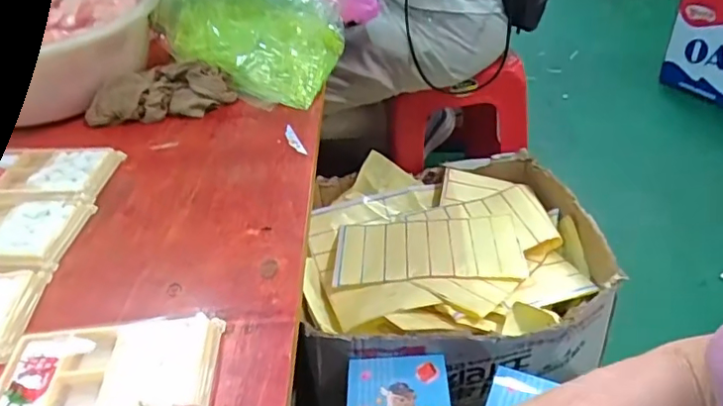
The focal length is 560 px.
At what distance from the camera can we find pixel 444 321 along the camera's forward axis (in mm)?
885

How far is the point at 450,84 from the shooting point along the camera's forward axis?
1040 millimetres

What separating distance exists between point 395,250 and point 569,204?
0.340 metres

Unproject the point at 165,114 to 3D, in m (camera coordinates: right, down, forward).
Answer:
(-0.209, -0.095, 0.599)

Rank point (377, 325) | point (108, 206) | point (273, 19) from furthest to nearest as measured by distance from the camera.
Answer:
point (377, 325), point (273, 19), point (108, 206)

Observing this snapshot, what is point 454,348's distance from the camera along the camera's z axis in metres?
0.827

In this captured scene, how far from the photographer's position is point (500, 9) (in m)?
0.968

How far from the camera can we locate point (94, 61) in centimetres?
59.6

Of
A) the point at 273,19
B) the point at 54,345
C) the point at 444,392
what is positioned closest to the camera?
the point at 54,345

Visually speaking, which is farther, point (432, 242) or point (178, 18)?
point (432, 242)

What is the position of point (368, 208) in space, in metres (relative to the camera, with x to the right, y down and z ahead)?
(0.015, 0.011, 1.117)

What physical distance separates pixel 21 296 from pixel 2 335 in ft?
0.115

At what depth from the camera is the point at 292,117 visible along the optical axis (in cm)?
58.5

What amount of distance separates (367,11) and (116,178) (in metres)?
0.411

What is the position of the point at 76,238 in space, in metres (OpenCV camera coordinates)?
(-0.236, 0.029, 0.465)

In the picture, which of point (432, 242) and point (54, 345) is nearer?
point (54, 345)

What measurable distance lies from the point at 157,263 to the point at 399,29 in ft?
2.248

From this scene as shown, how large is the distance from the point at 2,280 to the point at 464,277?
68.8cm

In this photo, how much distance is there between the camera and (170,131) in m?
0.584

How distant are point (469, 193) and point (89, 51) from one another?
2.455 feet

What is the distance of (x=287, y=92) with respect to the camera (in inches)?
24.01

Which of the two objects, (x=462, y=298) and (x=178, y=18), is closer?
(x=178, y=18)

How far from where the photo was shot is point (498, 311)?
91.0cm
